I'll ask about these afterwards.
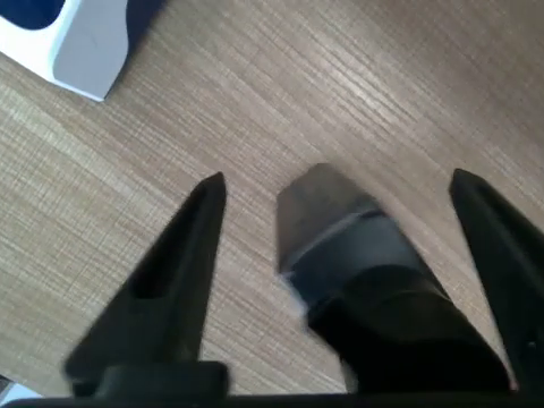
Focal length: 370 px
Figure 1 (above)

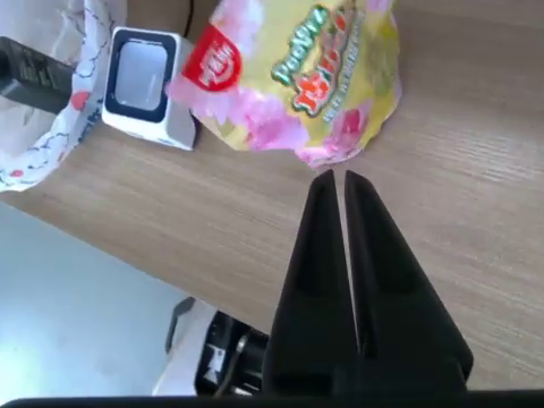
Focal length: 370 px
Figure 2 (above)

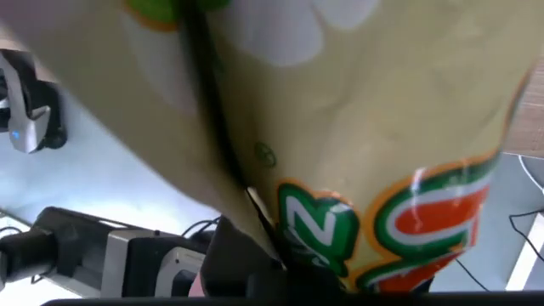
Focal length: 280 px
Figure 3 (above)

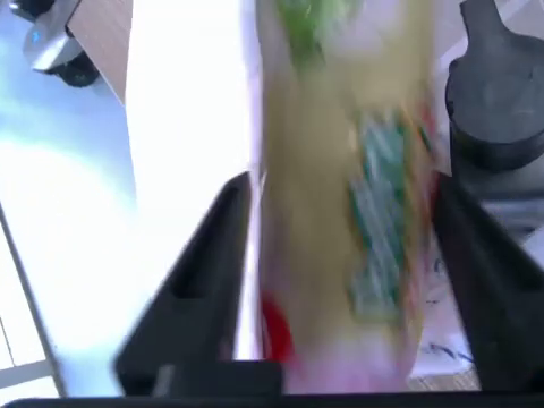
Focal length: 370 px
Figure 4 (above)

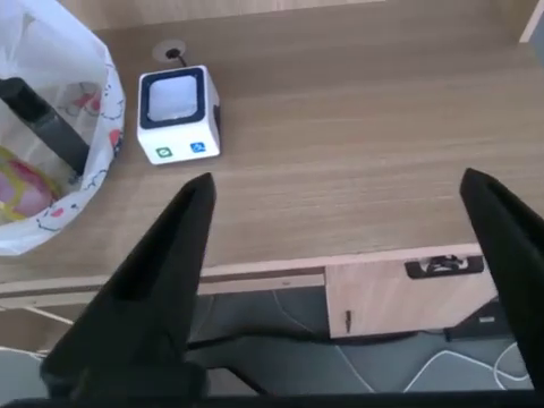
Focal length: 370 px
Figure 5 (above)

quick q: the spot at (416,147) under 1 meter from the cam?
yes
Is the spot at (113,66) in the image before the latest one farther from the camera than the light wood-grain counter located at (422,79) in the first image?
yes
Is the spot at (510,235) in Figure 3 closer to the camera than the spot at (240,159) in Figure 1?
no
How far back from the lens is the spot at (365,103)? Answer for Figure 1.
approximately 0.164 meters
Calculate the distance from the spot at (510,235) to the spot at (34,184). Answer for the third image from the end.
approximately 2.916 meters
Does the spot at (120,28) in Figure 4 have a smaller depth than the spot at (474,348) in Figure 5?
yes
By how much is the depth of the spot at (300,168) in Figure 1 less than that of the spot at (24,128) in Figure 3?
1.385 meters
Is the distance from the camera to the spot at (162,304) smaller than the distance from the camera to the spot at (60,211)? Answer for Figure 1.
yes
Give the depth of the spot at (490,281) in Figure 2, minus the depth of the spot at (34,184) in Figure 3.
-1.805 meters
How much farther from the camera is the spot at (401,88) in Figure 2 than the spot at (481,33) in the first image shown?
0.191 meters
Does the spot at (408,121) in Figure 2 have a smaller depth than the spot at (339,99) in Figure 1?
no
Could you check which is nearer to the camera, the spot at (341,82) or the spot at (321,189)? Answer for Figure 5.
the spot at (321,189)
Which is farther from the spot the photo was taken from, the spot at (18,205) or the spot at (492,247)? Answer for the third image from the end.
the spot at (18,205)
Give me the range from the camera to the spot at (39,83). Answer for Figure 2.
approximately 0.446 meters
